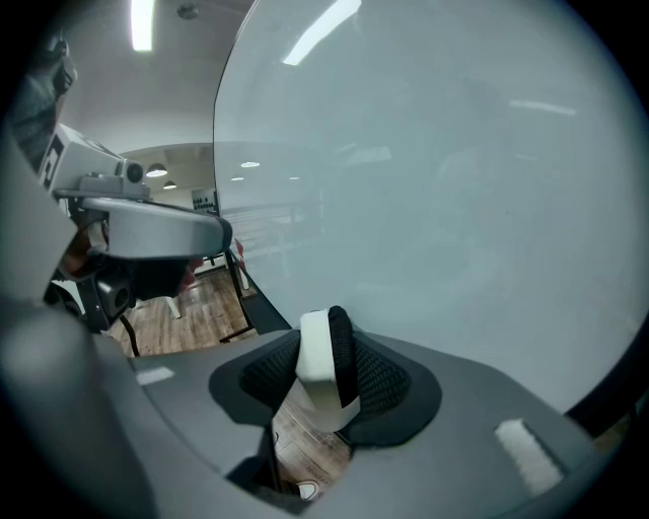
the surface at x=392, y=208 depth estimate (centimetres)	8.1
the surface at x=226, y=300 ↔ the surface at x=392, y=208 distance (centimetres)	207.3
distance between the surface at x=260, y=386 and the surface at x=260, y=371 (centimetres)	1.2
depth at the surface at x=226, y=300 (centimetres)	164.0
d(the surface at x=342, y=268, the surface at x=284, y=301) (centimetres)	16.1
